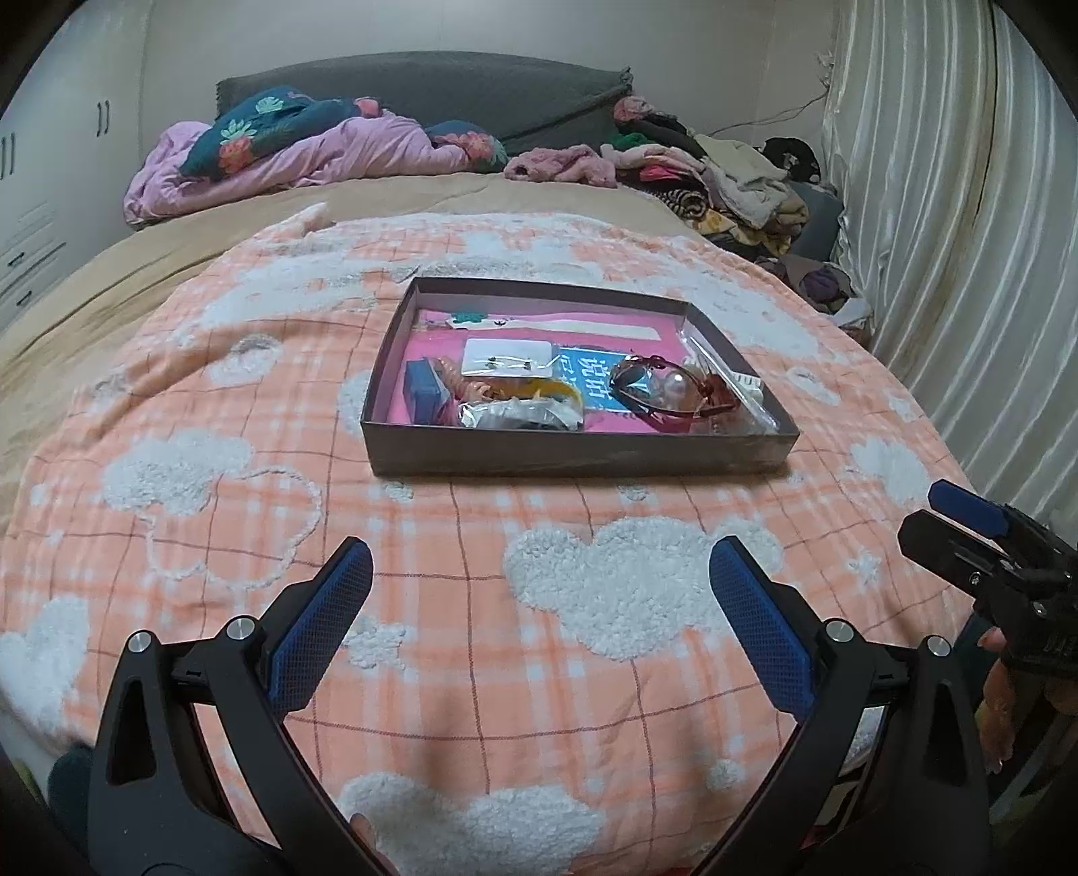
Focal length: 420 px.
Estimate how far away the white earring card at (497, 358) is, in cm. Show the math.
True size: about 6.9 cm
Opposite edges: (462, 357), (557, 360)
Apparent size = sqrt((557 - 462)^2 + (360 - 357)^2) = 95 px
Distance = focal length * true size / apparent size = 420 * 6.9 / 95 = 30.5 cm
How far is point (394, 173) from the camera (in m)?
1.200
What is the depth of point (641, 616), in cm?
19.9
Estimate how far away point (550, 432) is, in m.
0.233
